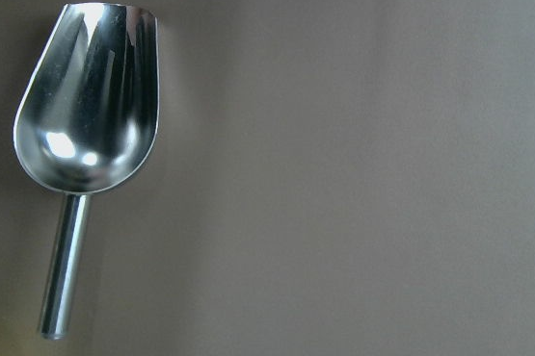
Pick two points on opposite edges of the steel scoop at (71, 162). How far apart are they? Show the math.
Actual size ≈ 8.1 cm
Opposite edges: (12, 136), (118, 184)
Size in the image = √((118 - 12)² + (184 - 136)²) = 116 px
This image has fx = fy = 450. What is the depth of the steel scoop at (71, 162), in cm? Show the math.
Depth = focal length · actual size / size in the image = 450 · 8.1 / 116 = 31.4 cm
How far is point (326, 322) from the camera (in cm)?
35.1
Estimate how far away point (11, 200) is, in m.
0.346
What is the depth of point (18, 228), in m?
0.345
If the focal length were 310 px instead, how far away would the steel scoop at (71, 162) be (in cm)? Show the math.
Depth = focal length · actual size / size in the image = 310 · 8.1 / 116 = 21.6 cm
